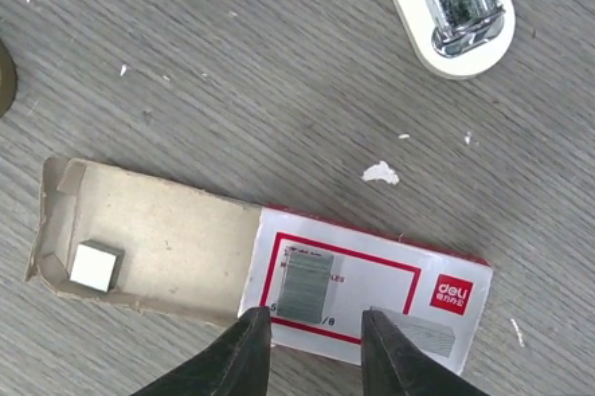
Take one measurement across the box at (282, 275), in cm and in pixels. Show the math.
True span ≈ 13.7 cm
Endpoints: (41, 220), (477, 321)
Span in the image = √((477 − 41)² + (321 − 220)²) = 448 px
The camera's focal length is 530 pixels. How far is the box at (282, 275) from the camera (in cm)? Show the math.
Distance from the camera = focal length × true span ÷ span in the image = 530 × 13.7 ÷ 448 = 16.2 cm
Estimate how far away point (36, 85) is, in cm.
15.9
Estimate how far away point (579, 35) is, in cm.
14.8
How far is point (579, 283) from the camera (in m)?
0.16
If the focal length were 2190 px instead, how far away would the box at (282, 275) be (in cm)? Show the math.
Distance from the camera = focal length × true span ÷ span in the image = 2190 × 13.7 ÷ 448 = 67.0 cm
